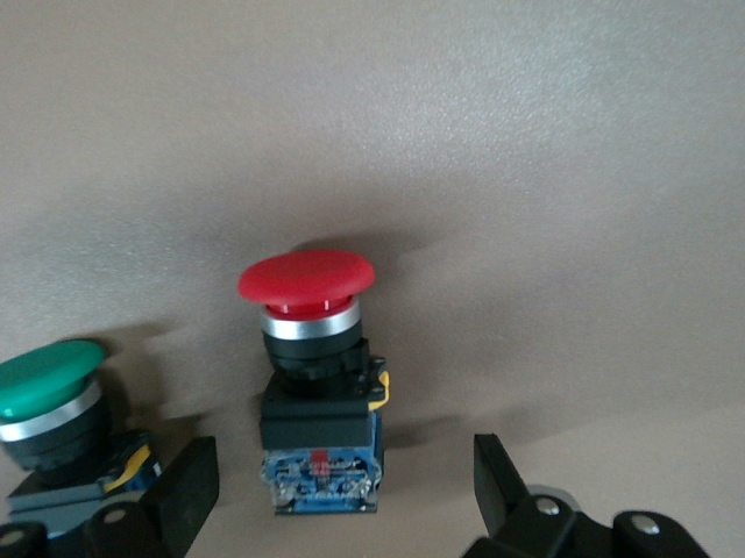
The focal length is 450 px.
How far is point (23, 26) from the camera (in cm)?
13.4
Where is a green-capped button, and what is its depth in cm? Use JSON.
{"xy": [42, 378], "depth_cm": 13.5}
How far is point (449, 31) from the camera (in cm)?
13.2
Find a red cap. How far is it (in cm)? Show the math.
Location: (309, 284)
Opposite edges: (239, 284), (370, 284)
Size in pixels = 370 - 239 = 131 px
Real size ≈ 3.7 cm
Depth = focal length × real size / size in pixels = 450 × 3.7 / 131 = 12.7 cm
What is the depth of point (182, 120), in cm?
13.9
